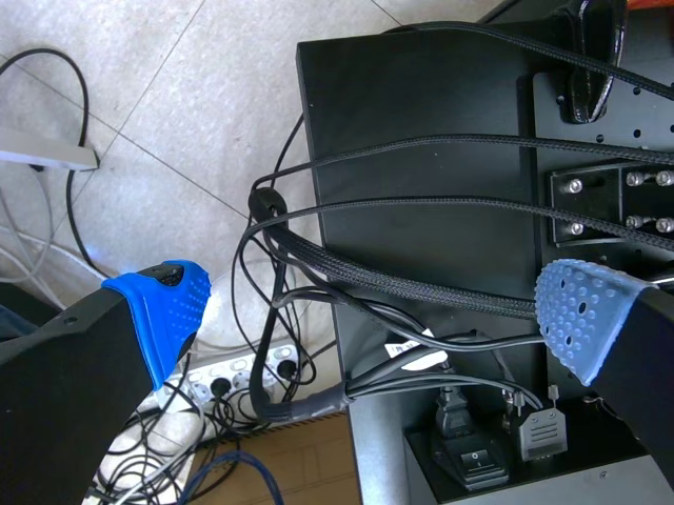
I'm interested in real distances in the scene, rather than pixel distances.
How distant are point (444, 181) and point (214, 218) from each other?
582 mm

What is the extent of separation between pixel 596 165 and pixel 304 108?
20.8 cm

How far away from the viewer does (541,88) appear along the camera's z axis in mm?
284

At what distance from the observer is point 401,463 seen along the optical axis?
0.33 metres

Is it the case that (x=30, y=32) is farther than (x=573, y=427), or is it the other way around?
(x=30, y=32)

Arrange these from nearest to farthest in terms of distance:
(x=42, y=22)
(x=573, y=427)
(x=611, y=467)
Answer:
1. (x=611, y=467)
2. (x=573, y=427)
3. (x=42, y=22)

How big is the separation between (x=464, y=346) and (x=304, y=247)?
0.411 ft

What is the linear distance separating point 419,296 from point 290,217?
10.2 cm

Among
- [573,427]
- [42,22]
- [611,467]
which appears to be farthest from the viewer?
[42,22]

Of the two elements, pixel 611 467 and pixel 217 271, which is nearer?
pixel 611 467

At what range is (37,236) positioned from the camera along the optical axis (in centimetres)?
75.3

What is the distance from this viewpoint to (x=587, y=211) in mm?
301

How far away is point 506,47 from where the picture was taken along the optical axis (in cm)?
28.5

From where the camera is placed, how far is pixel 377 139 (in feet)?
0.93

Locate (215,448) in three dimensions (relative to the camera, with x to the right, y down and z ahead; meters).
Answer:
(-0.252, 0.377, 0.826)

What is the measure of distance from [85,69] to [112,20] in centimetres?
9.6

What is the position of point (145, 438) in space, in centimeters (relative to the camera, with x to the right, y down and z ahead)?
(-37.8, 34.5, 79.7)

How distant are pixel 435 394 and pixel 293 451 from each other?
0.55 metres

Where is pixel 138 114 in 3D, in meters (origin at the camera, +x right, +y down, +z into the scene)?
(-0.363, -0.265, 0.738)

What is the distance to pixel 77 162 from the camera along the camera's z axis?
703mm

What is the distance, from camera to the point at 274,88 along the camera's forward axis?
0.76 metres

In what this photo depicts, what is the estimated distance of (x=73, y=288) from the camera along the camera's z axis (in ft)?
2.56

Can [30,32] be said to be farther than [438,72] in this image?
Yes
